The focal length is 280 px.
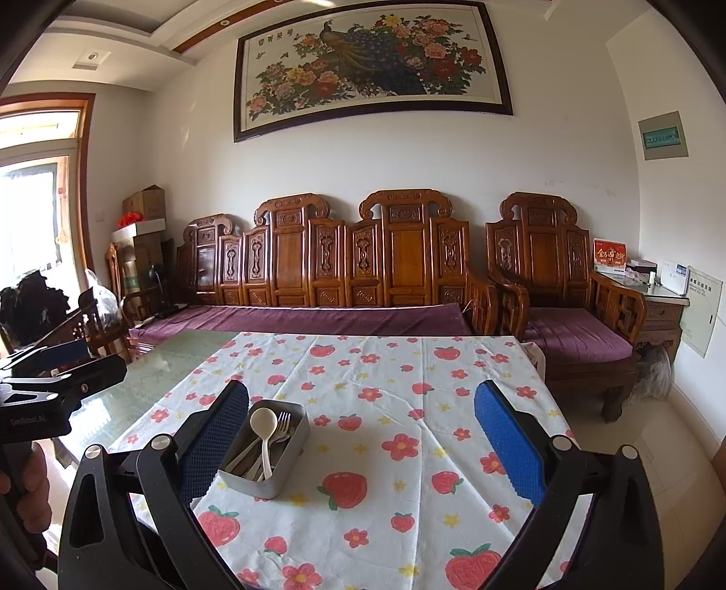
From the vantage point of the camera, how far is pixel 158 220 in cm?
172.0

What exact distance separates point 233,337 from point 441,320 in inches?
36.44

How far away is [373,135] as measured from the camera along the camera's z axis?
1428 mm

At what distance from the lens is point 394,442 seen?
1.613 feet

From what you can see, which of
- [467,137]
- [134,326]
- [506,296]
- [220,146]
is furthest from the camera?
[220,146]

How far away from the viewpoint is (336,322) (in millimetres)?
1374

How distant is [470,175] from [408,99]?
0.587 metres

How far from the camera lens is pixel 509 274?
4.603 ft

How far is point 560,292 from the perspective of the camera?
132.2 cm

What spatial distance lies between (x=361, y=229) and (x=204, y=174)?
1315 mm

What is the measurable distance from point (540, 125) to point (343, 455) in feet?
6.281

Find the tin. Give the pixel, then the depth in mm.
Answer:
(272, 481), 363 mm

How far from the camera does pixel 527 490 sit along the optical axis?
0.062 metres

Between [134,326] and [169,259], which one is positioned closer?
[134,326]

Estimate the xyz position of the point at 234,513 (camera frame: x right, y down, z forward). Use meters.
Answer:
(-0.208, 0.338, 0.329)

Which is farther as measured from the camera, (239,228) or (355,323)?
(239,228)

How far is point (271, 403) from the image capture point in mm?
552

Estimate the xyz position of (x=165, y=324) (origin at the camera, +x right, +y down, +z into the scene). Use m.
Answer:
(-1.252, 0.117, 1.470)
